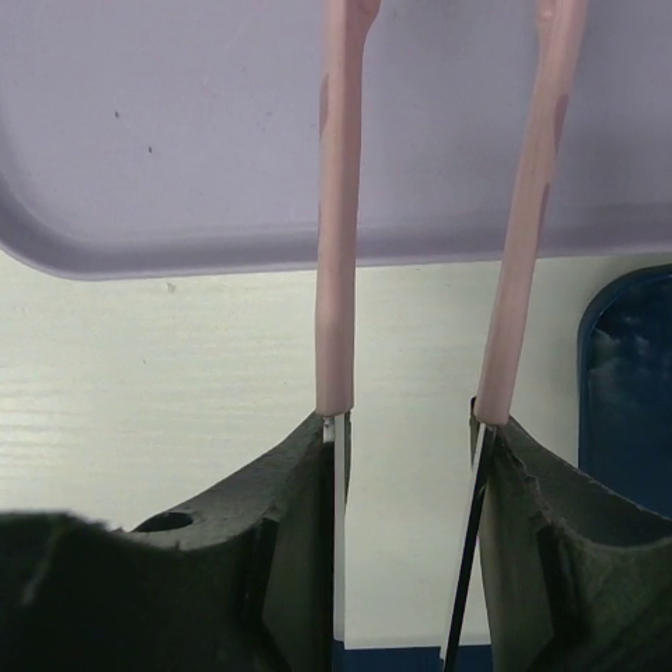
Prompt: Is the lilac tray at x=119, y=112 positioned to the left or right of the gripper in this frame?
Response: I'd say left.

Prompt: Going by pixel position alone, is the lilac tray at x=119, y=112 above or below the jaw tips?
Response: In the picture, the lilac tray at x=119, y=112 is above the jaw tips.

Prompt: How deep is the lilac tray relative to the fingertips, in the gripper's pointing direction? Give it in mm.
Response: That'd be 76 millimetres.

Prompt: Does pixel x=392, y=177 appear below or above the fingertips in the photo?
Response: Pixel x=392, y=177 appears above the fingertips in the photo.

